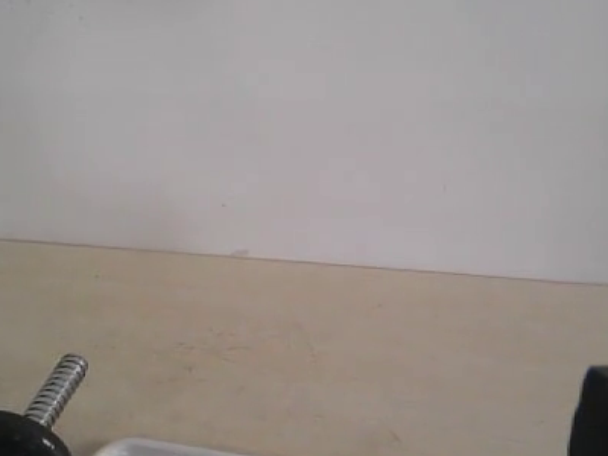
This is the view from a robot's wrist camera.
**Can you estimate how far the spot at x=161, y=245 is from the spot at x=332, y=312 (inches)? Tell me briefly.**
Between the spot at x=332, y=312 and the spot at x=161, y=245, the distance is 8.5 in.

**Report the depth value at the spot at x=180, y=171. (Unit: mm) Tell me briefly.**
Relative to the camera, the spot at x=180, y=171 sits at a depth of 759 mm.

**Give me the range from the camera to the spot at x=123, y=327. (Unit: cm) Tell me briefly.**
The spot at x=123, y=327 is at a depth of 72.7 cm.

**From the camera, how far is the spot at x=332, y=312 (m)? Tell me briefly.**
The range from the camera to the spot at x=332, y=312 is 0.729 m.

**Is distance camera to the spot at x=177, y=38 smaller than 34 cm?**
no

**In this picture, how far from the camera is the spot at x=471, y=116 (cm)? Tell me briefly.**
The estimated depth of the spot at x=471, y=116 from the camera is 66.3 cm.

